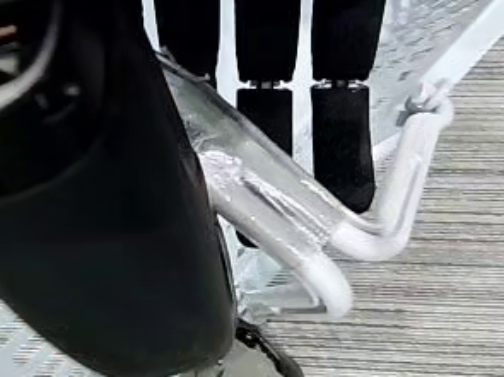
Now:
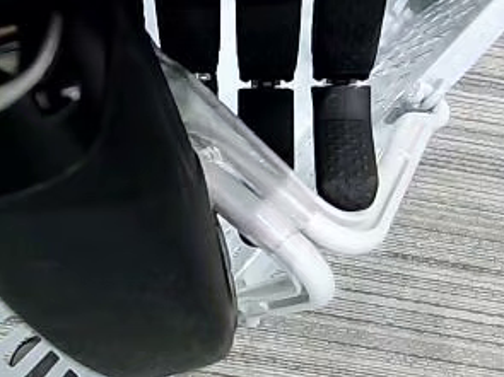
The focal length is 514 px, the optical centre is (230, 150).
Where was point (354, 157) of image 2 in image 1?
moved
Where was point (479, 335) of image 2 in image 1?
[484, 236]
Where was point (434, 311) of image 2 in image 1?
[435, 219]
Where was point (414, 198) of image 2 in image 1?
hidden
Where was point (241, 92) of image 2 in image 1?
on the gripper
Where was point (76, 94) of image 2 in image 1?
on the gripper
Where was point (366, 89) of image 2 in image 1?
on the gripper
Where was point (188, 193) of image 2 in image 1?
on the gripper
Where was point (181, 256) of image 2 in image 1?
on the gripper
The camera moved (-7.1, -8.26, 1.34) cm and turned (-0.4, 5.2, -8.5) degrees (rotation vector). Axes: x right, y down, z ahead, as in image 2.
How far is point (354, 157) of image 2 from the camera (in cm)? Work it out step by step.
Same point in image 1: it moved, so can't triangulate
Depth by eye ≈ 12.5 cm
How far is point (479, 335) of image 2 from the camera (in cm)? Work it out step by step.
Same point in image 1: (484, 236)
Lens distortion: small
With the camera's turn undone = (484, 236) rotated by (0.4, -5.2, 8.5) degrees = (414, 261)
Shift in y = 261 - 335 = -74 px
Pixels from centre = 261 - 150 = 111 px
Depth = (focal length * move down - pixels from centre * move ahead) / shift = (514 * (-8.26) - 111 * 1.34) / (-74) = (-4245.64 - 148.74) / (-74) = -4394.38 / (-74) = 59.4 cm
